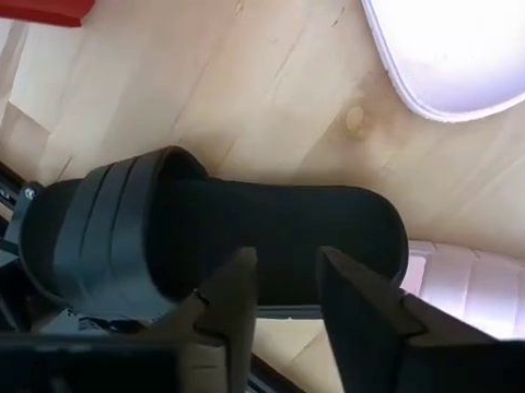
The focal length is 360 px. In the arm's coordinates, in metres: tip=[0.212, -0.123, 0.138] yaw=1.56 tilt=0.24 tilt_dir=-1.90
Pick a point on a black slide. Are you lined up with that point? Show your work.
Black slide: at (132, 229)
Going straight down, the gripper lands at: (308, 171)
Error right in the image ≈ -0.086 m
Error up in the image ≈ -0.018 m
Image right, in the arm's axes = (cos(yaw), sin(yaw)) = (cos(1.56), sin(1.56)) = (0.011, 1.000)
Image up, in the arm's axes = (-sin(yaw), cos(yaw)) = (-1.000, 0.011)
Move = error right × image right + error up × image up = -0.086 × (0.011, 1.000) + (-0.018) × (-1.000, 0.011) = (0.017, -0.086) m
New position = tip + move = (0.212, -0.123) + (0.017, -0.086) = (0.229, -0.209) m
Length of the move = √(0.017² + (-0.086)²) = 0.088 m
Lined up (within 0.02 m)? 0.088 ≥ 0.02, so no
